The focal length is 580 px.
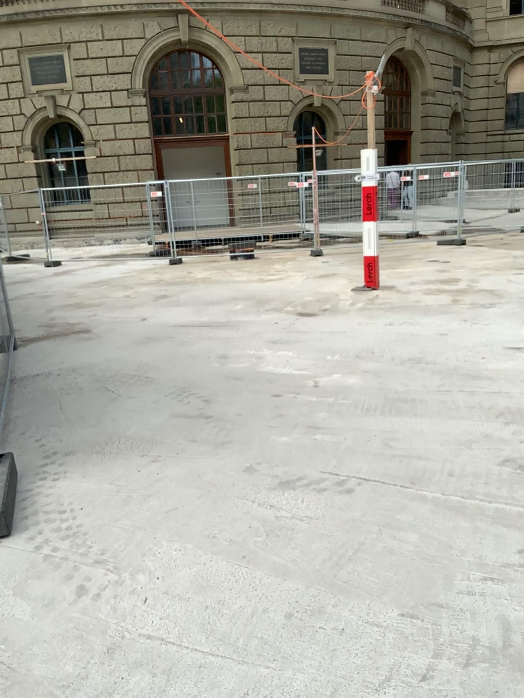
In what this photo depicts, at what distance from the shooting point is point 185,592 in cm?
221

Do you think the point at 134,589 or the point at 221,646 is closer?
the point at 221,646

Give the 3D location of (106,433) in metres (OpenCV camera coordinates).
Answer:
(-1.01, 0.56, 3.75)

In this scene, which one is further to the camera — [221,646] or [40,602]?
[40,602]

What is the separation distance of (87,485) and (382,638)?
175 centimetres

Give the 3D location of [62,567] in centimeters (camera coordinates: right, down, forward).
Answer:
(-82, 90, 239)

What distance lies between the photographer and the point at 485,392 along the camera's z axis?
416 centimetres

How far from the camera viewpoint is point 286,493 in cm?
289

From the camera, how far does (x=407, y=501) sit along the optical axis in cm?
275

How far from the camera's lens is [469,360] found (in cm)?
497

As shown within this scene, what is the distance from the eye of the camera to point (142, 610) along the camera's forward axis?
6.97ft

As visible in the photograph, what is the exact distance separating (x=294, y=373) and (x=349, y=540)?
96.0 inches

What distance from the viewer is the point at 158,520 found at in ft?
8.83

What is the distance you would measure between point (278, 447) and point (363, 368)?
1.70 meters

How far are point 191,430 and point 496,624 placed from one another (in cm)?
221

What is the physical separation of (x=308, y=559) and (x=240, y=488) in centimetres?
69

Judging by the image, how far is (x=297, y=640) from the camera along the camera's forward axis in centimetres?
194

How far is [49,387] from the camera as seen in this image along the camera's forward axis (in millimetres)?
4742

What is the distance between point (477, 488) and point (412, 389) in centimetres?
153

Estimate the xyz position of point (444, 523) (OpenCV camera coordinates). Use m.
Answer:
(0.79, 0.77, 2.55)
